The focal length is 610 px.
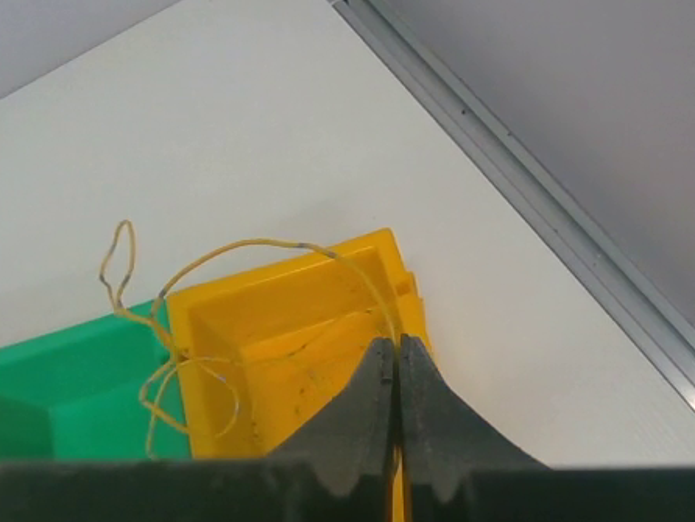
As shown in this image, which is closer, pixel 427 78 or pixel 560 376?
pixel 560 376

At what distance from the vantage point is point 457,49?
1.502 feet

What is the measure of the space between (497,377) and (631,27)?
7.75 inches

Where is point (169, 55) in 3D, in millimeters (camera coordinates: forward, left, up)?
(495, 139, 161)

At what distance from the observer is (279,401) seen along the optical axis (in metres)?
0.354

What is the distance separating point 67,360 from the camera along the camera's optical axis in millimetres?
329

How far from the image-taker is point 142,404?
0.365 metres

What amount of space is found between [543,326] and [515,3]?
19.4 centimetres

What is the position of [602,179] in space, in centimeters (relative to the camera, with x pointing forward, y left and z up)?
(37.9, -16.4, 5.2)

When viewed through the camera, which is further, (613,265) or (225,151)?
(225,151)

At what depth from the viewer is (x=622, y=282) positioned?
393mm

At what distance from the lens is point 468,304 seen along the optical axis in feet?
1.200

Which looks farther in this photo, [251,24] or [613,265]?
[251,24]

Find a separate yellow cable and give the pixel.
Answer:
[259,242]

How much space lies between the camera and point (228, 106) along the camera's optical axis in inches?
18.21

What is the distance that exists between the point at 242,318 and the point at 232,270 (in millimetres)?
72

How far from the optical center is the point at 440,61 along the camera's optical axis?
485mm

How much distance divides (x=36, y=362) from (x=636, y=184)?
345 mm

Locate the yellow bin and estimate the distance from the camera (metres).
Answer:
[292,348], 0.366 metres
